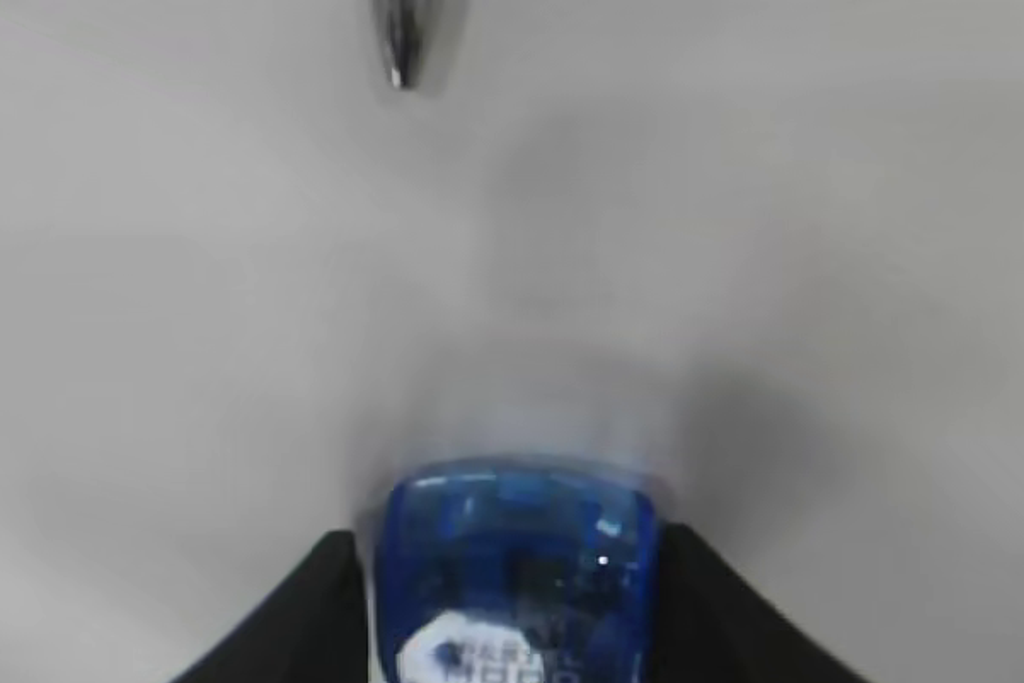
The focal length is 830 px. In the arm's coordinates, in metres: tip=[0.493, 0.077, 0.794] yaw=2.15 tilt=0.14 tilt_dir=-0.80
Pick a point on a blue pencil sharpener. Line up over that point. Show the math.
Blue pencil sharpener: pixel (512, 615)
Spot straight below the gripper: (498, 551)
Error right in the picture ≈ 0.003 m
Error up in the picture ≈ 0.003 m
Picture right, in the arm's axes = (cos(yaw), sin(yaw)) = (cos(2.15), sin(2.15)) = (-0.547, 0.837)
Picture up, in the arm's axes = (-sin(yaw), cos(yaw)) = (-0.837, -0.547)
Move = error right * picture right + error up * picture up = 0.003 * (-0.547, 0.837) + 0.003 * (-0.837, -0.547) = (-0.004, 0.001) m
New position = tip + move = (0.493, 0.077) + (-0.004, 0.001) = (0.489, 0.078) m
Length of the move = sqrt((-0.004)^2 + 0.001^2) = 0.004 m
Already lined up (within 0.02 m)? 0.004 < 0.02, so yes
